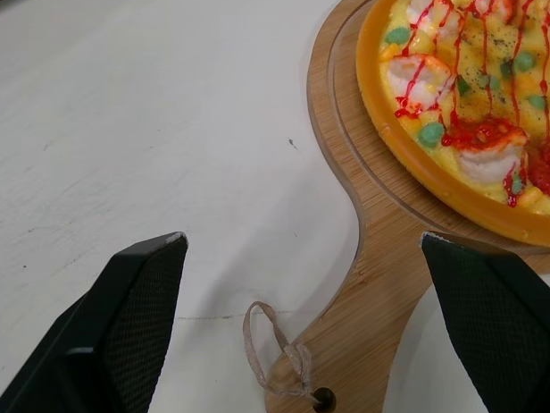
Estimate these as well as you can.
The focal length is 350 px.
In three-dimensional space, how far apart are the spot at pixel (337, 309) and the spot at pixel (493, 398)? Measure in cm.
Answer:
about 7 centimeters
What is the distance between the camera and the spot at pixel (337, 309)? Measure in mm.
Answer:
about 143 millimeters
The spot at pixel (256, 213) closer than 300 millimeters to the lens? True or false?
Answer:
true
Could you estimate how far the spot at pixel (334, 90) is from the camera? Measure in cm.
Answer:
about 18 centimeters
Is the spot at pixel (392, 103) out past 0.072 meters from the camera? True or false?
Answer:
true
